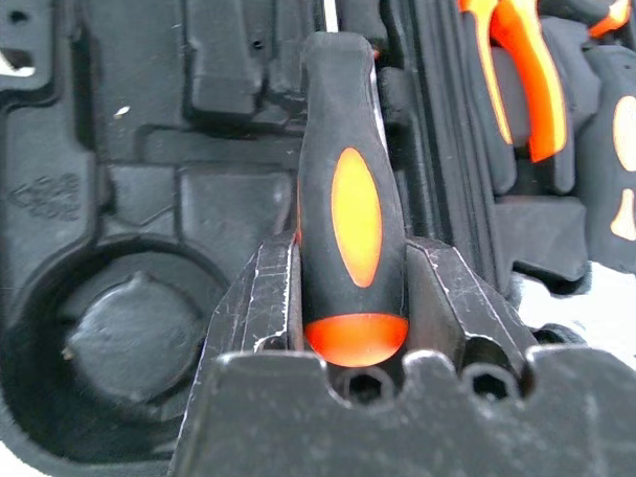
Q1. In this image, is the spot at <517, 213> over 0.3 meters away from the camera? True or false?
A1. false

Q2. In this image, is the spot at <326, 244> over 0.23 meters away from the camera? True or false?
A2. false

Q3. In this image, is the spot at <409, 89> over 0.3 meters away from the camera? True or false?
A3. false

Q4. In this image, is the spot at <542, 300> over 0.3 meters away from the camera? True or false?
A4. false

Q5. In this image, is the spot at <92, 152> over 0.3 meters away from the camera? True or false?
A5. false

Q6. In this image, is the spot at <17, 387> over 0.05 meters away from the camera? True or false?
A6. true

